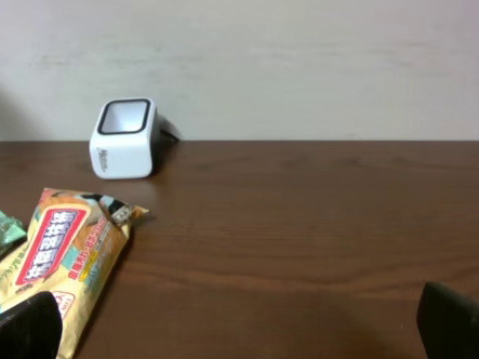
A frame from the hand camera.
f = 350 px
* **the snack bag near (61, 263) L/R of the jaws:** left
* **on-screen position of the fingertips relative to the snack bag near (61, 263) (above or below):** below
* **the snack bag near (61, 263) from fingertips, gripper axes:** 14.9 cm to the left; 11.0 cm down; 17.7 cm forward
